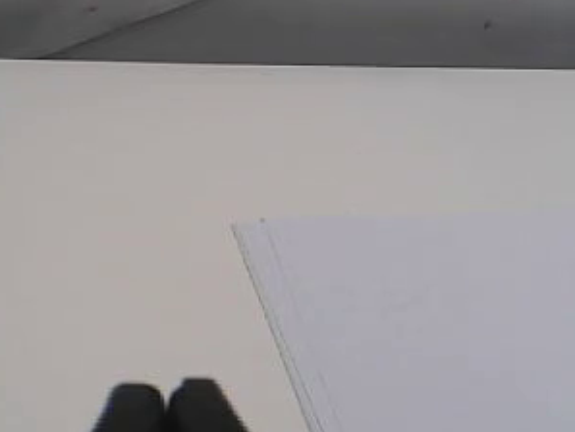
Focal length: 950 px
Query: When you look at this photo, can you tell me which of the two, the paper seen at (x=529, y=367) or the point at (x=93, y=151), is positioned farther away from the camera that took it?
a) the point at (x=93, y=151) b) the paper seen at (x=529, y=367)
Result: a
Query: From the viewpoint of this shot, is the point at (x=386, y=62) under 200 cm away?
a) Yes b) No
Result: a
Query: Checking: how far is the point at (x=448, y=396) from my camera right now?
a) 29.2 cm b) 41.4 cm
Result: b
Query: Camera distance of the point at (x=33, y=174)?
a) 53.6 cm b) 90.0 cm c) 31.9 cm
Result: a
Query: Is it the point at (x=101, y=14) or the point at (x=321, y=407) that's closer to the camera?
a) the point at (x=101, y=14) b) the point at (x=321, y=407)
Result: b
